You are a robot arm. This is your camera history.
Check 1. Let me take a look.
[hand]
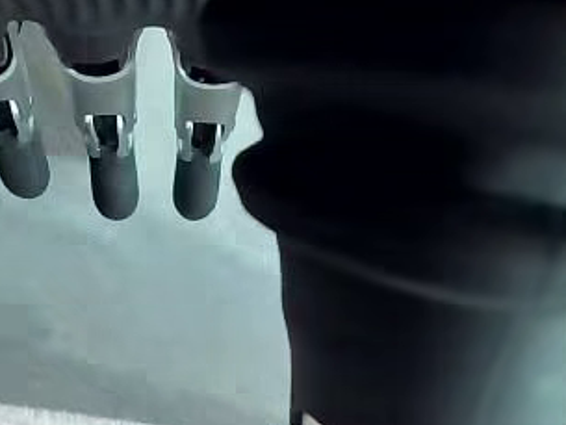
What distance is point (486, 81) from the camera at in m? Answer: around 0.052 meters
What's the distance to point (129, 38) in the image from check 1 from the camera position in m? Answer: around 0.121 meters
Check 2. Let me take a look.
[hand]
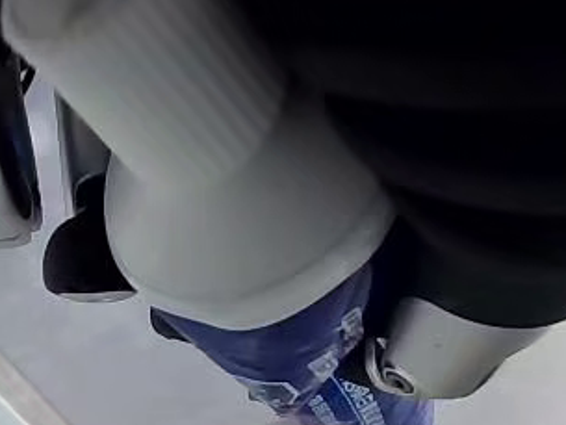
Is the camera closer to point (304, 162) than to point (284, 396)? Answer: yes
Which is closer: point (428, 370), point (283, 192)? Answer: point (283, 192)
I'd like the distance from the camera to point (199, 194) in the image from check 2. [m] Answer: around 0.069 meters
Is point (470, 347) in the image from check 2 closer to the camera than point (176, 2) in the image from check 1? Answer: no
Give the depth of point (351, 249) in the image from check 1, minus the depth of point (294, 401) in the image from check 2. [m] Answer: -0.050 meters
